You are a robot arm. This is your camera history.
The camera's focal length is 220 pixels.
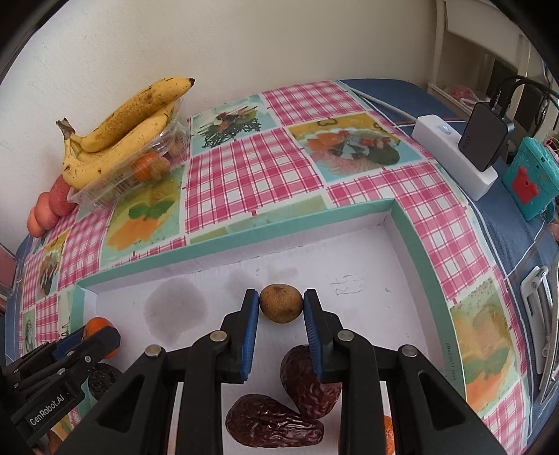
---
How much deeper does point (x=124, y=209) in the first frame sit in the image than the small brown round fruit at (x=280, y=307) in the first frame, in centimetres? 9.3 cm.
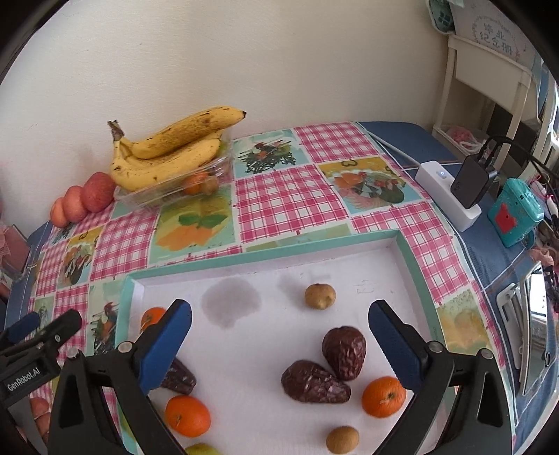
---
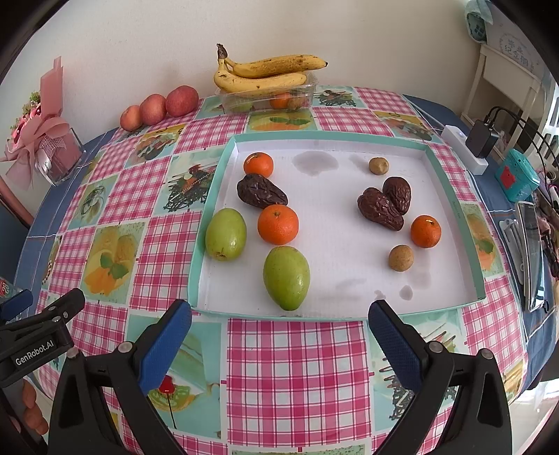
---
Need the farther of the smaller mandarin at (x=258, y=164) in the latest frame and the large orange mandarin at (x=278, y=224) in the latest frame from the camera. The smaller mandarin.
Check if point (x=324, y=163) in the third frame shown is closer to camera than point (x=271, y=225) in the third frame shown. No.
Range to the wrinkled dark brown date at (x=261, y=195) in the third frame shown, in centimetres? 20.7 cm.
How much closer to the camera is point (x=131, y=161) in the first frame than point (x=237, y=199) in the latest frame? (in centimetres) 7.0 cm.
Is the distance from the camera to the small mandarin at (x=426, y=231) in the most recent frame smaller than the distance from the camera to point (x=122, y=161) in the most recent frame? Yes.
